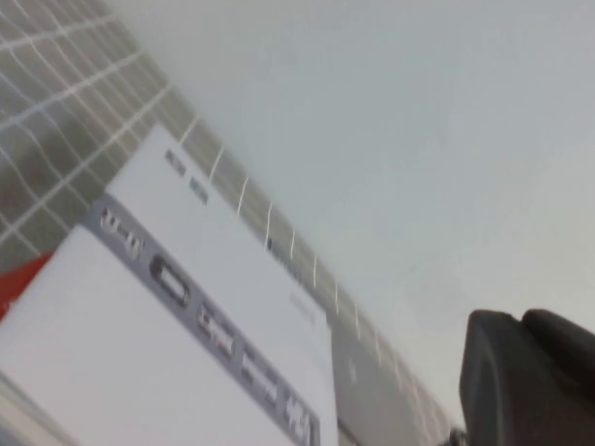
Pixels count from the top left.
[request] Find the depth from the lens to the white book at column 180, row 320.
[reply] 0.297 meters.
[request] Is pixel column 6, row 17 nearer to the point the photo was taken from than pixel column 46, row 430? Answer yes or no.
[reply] No.
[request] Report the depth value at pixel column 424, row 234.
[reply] 0.806 meters.
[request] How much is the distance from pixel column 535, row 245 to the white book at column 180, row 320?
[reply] 0.641 meters.
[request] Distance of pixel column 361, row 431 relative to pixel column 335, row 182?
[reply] 0.334 meters.
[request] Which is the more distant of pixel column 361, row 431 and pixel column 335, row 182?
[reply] Pixel column 335, row 182.
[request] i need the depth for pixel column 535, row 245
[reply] 0.810 meters.
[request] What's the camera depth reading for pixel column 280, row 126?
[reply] 0.753 meters.
